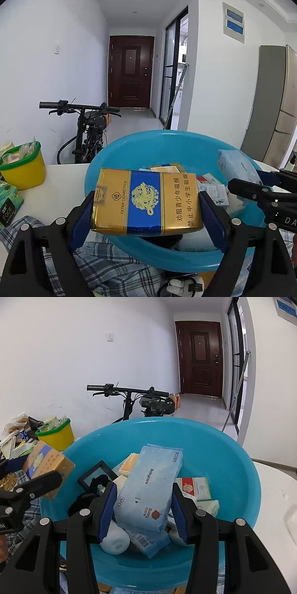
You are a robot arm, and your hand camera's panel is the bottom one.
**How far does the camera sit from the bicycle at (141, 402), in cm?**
About 117.4 cm.

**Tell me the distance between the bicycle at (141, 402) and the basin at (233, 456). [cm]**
About 106.0 cm.

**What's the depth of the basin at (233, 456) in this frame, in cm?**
About 21.1 cm.

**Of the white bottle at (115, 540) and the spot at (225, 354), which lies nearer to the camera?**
The white bottle at (115, 540).

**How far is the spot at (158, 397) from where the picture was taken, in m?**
About 0.792 m.

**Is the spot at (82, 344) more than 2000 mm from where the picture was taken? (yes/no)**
No.

